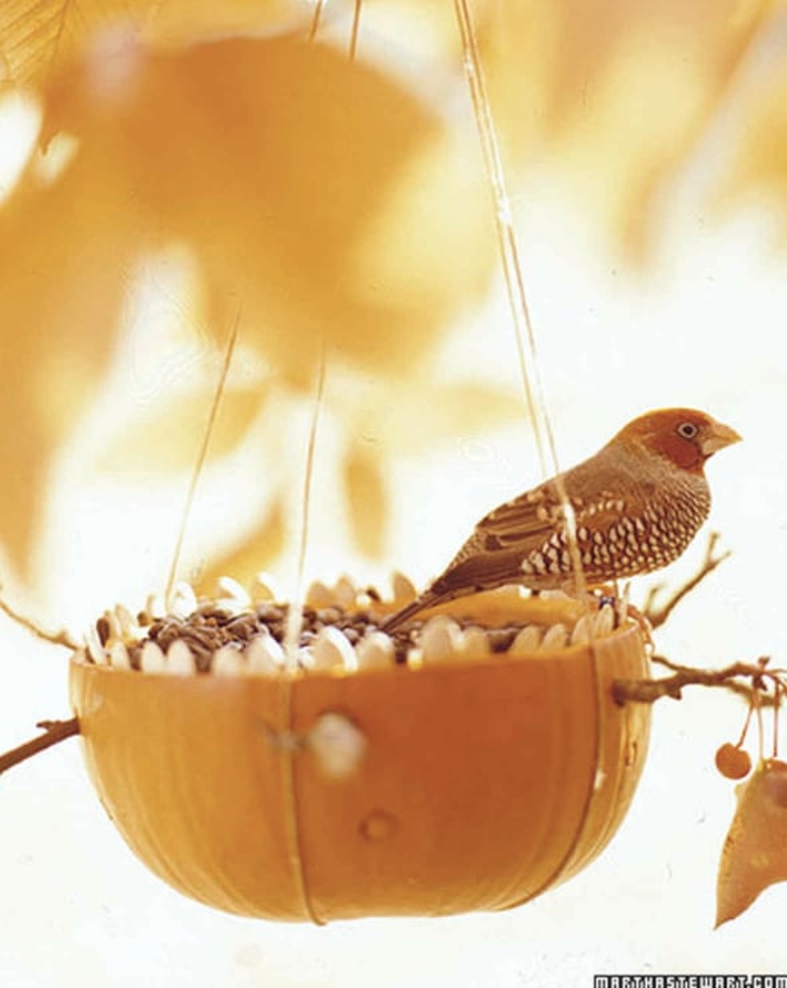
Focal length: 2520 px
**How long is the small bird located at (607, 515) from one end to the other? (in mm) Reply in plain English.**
130 mm or so.

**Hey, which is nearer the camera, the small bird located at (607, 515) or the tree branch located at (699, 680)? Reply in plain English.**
That's the tree branch.

